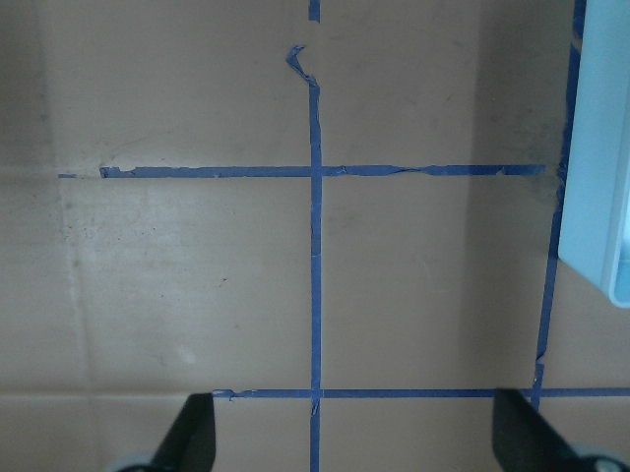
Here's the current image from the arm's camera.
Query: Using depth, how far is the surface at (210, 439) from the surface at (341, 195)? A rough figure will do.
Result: 13 inches
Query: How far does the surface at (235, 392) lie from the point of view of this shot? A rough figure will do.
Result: 20 inches
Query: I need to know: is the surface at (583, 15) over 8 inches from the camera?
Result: Yes
